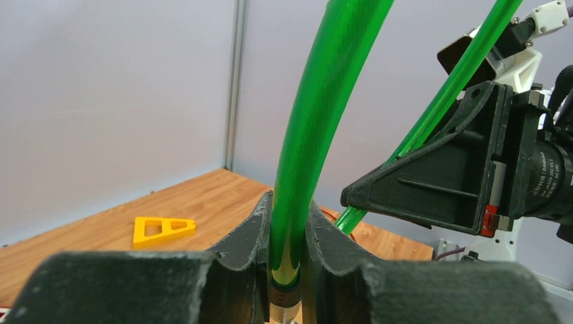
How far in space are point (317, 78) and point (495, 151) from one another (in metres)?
0.16

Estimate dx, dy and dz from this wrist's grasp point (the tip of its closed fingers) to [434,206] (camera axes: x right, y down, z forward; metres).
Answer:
(0.093, 0.009, 0.038)

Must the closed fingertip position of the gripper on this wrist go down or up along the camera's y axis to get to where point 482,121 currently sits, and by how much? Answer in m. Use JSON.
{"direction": "up", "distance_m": 0.045}

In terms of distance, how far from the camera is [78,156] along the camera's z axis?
62.0 centimetres

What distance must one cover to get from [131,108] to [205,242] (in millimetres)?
368

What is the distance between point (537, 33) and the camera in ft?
0.69

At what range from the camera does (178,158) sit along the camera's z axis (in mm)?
862

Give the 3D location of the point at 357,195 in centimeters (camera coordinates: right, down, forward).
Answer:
(4.2, 2.0, 18.7)

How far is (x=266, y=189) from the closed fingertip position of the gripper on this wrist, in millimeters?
775

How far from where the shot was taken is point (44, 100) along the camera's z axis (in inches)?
21.36

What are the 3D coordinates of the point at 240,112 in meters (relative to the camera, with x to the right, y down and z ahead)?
(-0.174, -0.180, 1.000)

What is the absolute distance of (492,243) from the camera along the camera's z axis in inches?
17.43

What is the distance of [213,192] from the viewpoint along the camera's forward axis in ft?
2.77

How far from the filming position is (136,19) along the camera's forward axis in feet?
2.13

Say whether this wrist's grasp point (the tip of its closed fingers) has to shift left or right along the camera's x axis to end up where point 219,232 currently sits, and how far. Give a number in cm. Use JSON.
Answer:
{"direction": "left", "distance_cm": 16.4}

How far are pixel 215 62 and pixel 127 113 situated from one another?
31.5cm

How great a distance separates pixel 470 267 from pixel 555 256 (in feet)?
2.87

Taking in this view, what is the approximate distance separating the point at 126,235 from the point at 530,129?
2.233 ft

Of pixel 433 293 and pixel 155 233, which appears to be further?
pixel 155 233

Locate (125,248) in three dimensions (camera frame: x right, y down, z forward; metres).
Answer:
(-0.329, 0.166, 0.573)

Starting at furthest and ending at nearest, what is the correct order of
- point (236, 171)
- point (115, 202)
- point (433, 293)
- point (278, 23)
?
point (236, 171)
point (278, 23)
point (115, 202)
point (433, 293)

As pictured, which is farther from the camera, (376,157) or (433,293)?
(376,157)

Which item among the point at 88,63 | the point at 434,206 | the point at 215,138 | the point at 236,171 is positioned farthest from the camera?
the point at 236,171

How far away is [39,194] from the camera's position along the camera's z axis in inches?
22.64

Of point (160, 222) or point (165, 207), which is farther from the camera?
point (165, 207)

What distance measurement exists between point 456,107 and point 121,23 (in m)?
0.69

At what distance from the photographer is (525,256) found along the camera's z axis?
0.69 metres
